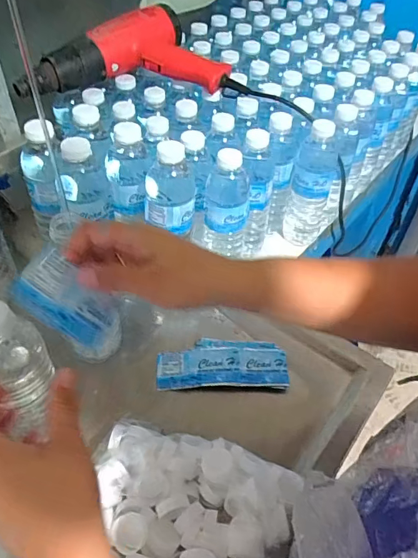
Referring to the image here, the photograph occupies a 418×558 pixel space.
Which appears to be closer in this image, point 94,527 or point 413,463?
point 413,463

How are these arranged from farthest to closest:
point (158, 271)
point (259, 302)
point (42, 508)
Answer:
point (259, 302) > point (158, 271) > point (42, 508)

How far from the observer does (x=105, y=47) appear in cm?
63.6

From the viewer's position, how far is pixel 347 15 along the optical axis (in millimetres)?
918

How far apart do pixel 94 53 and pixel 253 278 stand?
48.4 centimetres

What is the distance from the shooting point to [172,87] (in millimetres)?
698

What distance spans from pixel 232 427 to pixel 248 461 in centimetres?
8.5

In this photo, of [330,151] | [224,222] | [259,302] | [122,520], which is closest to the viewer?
[259,302]

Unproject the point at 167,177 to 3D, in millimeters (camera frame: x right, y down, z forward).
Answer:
(-52, -129, 565)

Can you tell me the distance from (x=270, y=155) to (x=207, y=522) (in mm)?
470

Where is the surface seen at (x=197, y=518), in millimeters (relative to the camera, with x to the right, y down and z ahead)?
(-11, 223, 422)

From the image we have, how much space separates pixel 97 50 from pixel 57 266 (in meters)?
0.445

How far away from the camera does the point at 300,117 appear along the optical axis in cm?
65.0

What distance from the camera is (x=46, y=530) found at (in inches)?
9.87

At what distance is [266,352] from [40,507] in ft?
1.120

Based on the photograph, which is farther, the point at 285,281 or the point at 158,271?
the point at 285,281

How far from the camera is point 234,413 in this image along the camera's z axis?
0.527 m

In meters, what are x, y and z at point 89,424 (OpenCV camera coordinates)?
(-0.133, 0.162, 0.501)

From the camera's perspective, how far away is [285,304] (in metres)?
0.355

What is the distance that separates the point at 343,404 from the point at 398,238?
1.132 metres

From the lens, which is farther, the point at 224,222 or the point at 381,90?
the point at 381,90

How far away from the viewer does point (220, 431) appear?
0.524m

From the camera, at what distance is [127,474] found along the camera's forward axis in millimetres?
429
